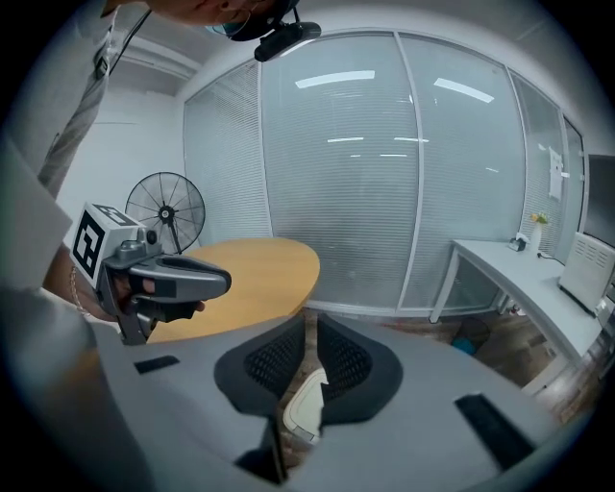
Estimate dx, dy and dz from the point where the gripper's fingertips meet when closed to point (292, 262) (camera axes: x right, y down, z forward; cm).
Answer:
(-6.8, 3.3, 57.5)

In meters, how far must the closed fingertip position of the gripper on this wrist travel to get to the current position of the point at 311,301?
1.346

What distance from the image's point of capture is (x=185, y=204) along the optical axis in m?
1.160

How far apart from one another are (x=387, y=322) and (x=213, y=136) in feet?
7.435

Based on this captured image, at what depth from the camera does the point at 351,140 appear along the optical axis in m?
0.785

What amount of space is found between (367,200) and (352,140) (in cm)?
39.5

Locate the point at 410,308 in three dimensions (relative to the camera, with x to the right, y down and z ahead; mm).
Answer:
(895, 564, 1065)

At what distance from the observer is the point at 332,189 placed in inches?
36.84

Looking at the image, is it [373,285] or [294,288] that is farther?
[373,285]

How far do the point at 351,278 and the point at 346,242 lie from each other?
1.018 ft

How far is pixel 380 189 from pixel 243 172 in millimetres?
1038

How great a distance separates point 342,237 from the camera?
3.404 ft

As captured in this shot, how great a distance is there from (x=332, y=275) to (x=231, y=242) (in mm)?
858

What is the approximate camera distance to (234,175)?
109.6cm

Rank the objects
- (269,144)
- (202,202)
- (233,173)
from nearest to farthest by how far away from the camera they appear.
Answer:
(269,144), (233,173), (202,202)

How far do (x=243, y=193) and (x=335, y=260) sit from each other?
0.944 meters

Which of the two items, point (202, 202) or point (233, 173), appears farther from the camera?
point (202, 202)

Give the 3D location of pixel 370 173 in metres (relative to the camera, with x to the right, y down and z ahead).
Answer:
(0.391, -0.450, 0.828)

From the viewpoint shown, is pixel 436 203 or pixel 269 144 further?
pixel 269 144

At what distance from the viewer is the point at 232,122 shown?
36.51 inches

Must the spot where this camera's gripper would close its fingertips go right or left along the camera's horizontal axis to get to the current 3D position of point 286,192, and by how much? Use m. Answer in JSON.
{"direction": "left", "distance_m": 0.152}

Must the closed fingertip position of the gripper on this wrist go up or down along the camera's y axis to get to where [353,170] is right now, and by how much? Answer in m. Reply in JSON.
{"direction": "up", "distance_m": 0.526}

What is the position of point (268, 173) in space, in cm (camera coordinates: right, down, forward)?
(-30.0, -53.6, 101.4)

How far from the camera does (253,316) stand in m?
0.372

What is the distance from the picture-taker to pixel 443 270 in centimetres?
86.9

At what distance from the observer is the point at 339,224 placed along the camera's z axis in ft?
3.304

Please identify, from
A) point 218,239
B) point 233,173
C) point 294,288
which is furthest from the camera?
point 218,239
